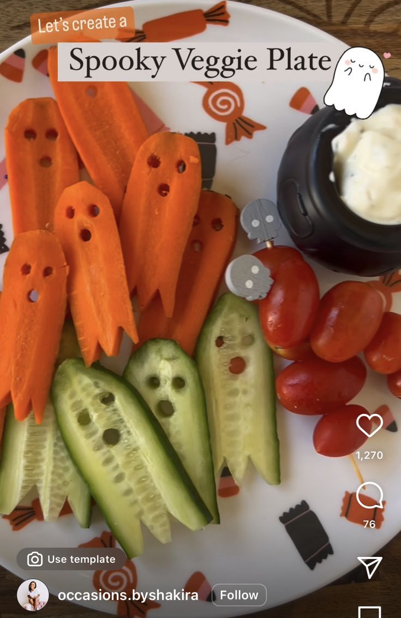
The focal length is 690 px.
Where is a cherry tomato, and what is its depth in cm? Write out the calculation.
Location: (289, 305)
Edge pixels: (279, 346), (302, 260)
Apparent span = sqrt((302 - 279)**2 + (346 - 260)**2) = 89 px
Actual span ~ 3.0 cm
Distance from the camera = focal length * actual span / apparent span = 690 * 3.0 / 89 = 23.3 cm
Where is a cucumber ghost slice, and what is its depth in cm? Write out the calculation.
Location: (124, 455)
Edge pixels: (65, 362), (168, 540)
Apparent span = sqrt((168 - 65)**2 + (540 - 362)**2) = 206 px
Actual span ~ 6.9 cm
Distance from the camera = focal length * actual span / apparent span = 690 * 6.9 / 206 = 23.1 cm
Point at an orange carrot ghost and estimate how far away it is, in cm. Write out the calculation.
Location: (94, 271)
Edge pixels: (79, 182), (108, 355)
Apparent span = sqrt((108 - 79)**2 + (355 - 182)**2) = 175 px
Actual span ~ 5.9 cm
Distance from the camera = focal length * actual span / apparent span = 690 * 5.9 / 175 = 23.3 cm
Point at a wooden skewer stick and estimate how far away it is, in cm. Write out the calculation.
Location: (357, 471)
Edge pixels: (350, 455), (364, 488)
Apparent span = sqrt((364 - 350)**2 + (488 - 455)**2) = 36 px
Actual span ~ 1.3 cm
Distance from the camera = focal length * actual span / apparent span = 690 * 1.3 / 36 = 24.9 cm
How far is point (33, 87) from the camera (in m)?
0.25
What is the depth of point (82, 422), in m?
0.23
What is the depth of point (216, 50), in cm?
24.7
